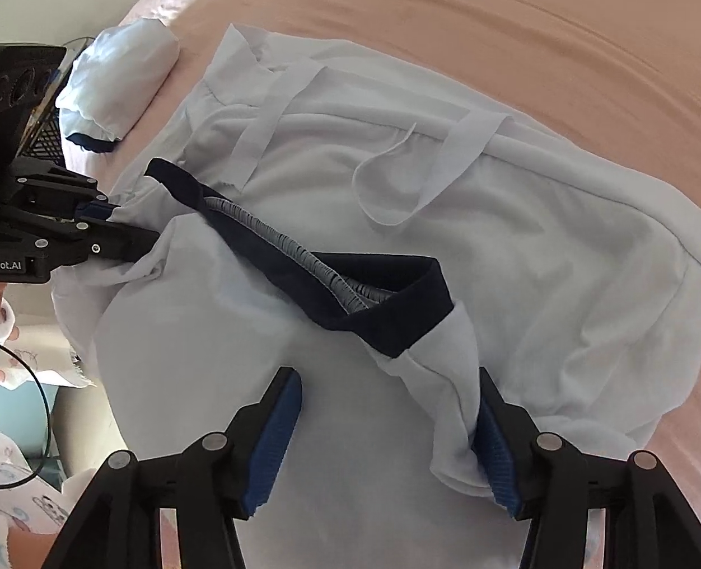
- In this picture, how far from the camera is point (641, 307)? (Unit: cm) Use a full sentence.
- The distance from the camera to point (641, 307) is 10.2 centimeters.
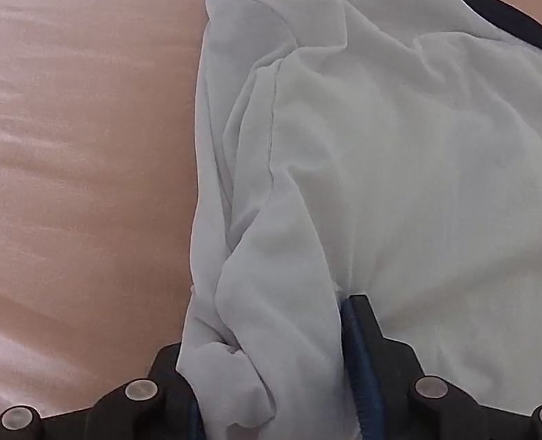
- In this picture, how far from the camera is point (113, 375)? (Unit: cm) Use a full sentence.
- The distance from the camera to point (113, 375) is 13.0 centimeters.
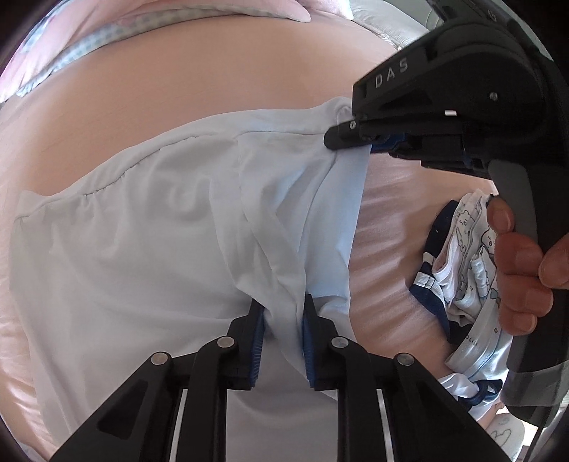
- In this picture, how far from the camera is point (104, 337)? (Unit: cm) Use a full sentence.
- The distance from the camera to point (104, 337) is 9.9 centimeters.
